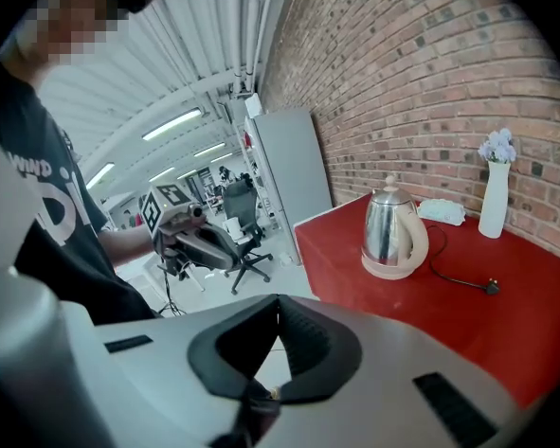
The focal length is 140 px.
Please tell me the depth of point column 363, row 157 as seen from the camera.
Options: 0.39 meters | 0.84 meters

0.84 meters

Could you estimate how far point column 334, row 175 is from the camera?
Options: 2.60 meters | 1.29 meters

1.29 meters

Between point column 311, row 233 and point column 325, row 197, what's closest to the camera?
Options: point column 311, row 233 | point column 325, row 197

point column 311, row 233

How far back from the lens is point column 158, row 153?
Options: 3.25 meters | 12.70 meters | 8.06 meters | 5.12 meters

3.25 meters

What's the depth to point column 227, row 152?
Options: 1.00 meters | 4.03 meters | 2.01 meters

4.03 meters

How far is it from point column 158, row 153 over to point column 363, row 157?
Options: 17.25 meters | 9.41 meters | 2.80 meters | 5.14 meters

5.14 meters

i need the depth for point column 330, row 274
Options: 0.97 meters | 2.10 meters | 0.21 meters | 0.45 meters

0.45 meters

Point column 330, row 274 to point column 325, row 197, how far?
Options: 1.07 meters | 1.66 meters

1.07 meters

